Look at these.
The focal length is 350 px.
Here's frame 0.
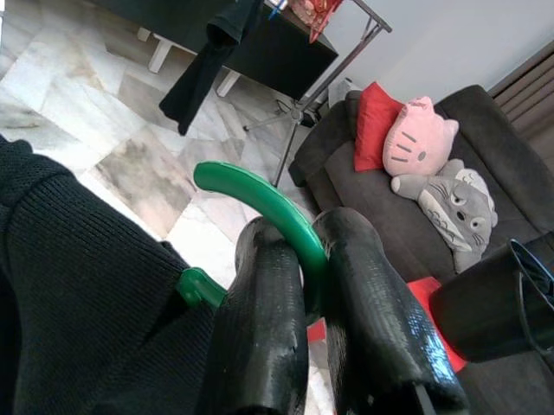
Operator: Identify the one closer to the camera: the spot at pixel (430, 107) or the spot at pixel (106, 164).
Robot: spot at pixel (106, 164)
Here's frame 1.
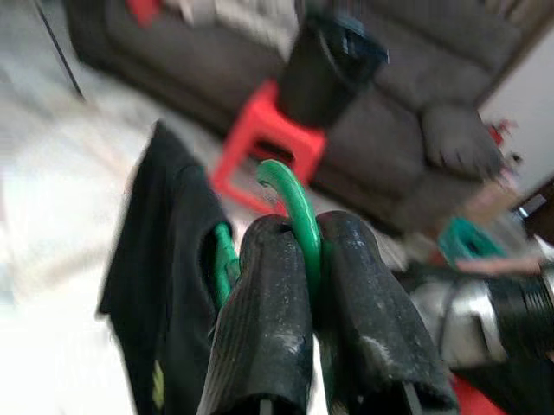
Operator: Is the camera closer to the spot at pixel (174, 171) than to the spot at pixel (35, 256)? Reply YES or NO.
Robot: YES
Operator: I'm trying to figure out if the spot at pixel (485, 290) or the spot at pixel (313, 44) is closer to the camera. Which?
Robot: spot at pixel (485, 290)
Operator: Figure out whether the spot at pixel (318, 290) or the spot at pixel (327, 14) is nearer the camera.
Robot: spot at pixel (318, 290)
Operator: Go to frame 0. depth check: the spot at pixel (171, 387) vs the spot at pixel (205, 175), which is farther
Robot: spot at pixel (171, 387)
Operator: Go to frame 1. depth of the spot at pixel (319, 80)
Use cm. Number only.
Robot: 93.4
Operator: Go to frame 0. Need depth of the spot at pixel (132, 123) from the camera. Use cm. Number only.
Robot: 127.1
